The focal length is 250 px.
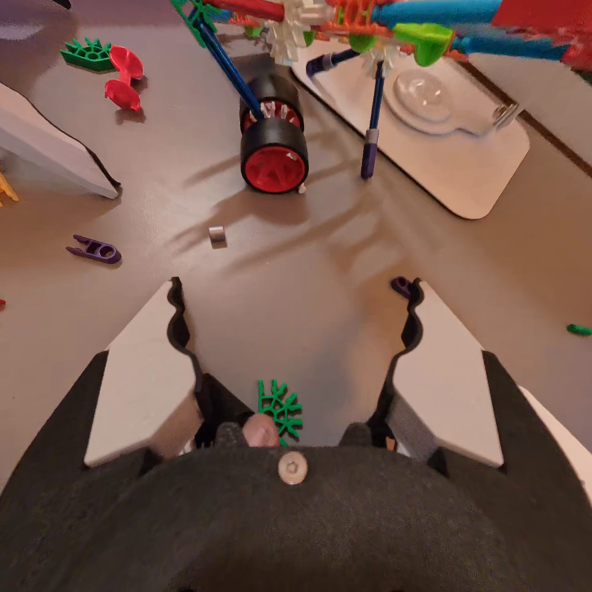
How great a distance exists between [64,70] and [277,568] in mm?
283

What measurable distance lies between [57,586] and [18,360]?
12.8cm

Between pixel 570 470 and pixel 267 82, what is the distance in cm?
20.6

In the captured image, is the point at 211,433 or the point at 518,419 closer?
the point at 518,419

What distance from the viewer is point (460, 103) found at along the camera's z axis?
252 millimetres

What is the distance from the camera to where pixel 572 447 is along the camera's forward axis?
147 millimetres

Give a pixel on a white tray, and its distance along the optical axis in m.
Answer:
(448, 150), 0.230 m

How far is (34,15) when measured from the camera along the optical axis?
177mm

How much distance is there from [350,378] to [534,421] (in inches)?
3.77

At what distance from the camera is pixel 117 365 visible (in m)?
0.07

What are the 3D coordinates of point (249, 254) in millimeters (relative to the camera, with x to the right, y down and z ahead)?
(-30, -27, 162)

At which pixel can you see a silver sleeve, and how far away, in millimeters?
(218, 236), 153 millimeters

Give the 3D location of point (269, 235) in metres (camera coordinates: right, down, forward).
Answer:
(-0.018, -0.041, 0.169)

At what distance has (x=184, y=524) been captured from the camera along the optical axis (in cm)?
4.2

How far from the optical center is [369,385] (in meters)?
0.15

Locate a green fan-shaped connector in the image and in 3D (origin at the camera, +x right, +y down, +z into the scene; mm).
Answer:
(281, 410), at (-8, 62, 134)

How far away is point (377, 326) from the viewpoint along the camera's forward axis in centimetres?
16.7

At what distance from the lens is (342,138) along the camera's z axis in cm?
21.0

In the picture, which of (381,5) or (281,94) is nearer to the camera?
(381,5)
